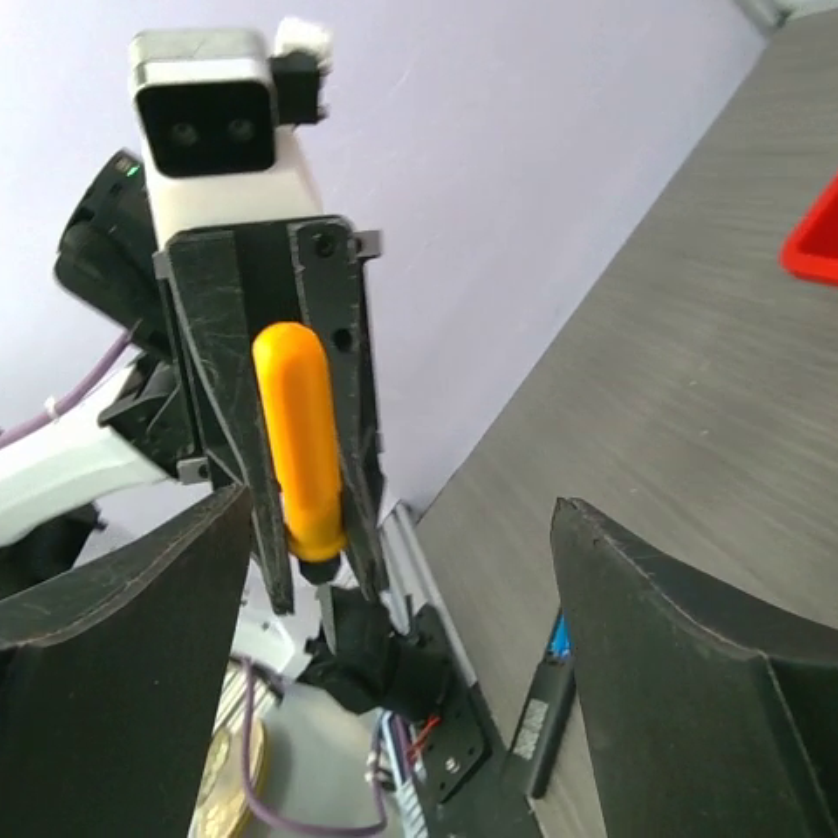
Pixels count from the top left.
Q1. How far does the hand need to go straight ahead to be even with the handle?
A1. ~0.9 inches.

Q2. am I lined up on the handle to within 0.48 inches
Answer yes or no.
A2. No.

